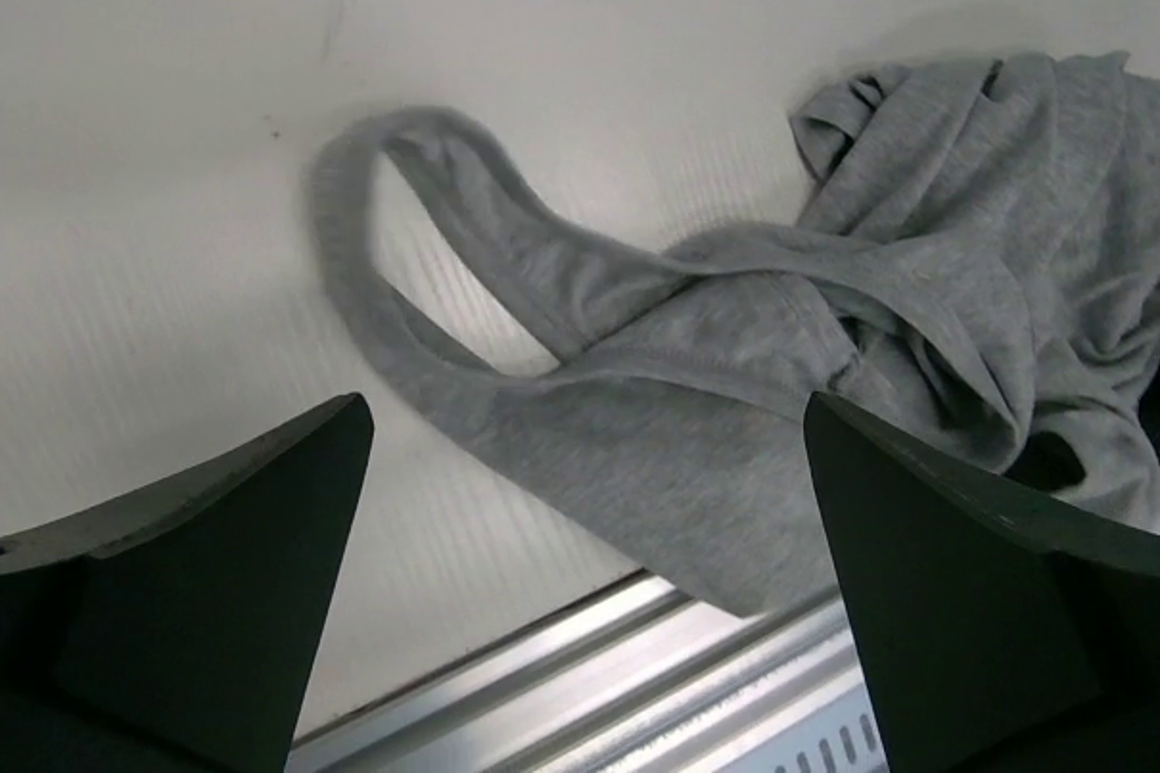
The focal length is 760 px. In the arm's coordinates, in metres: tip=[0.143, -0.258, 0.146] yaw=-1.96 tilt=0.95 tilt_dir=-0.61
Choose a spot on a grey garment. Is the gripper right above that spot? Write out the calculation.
Grey garment: pixel (978, 275)
Spot straight below the gripper: (485, 380)
Error right in the image ≈ 0.185 m
Error up in the image ≈ 0.040 m
Image right, in the arm's axes = (cos(yaw), sin(yaw)) = (cos(-1.96), sin(-1.96)) = (-0.379, -0.925)
Image up, in the arm's axes = (-sin(yaw), cos(yaw)) = (0.925, -0.379)
Move = error right × image right + error up × image up = 0.185 × (-0.379, -0.925) + 0.040 × (0.925, -0.379) = (-0.033, -0.186) m
New position = tip + move = (0.143, -0.258) + (-0.033, -0.186) = (0.110, -0.444) m
Distance to move = √((-0.033)² + (-0.186)²) = 0.189 m
Lined up (within 0.02 m)? 0.189 ≥ 0.02, so no
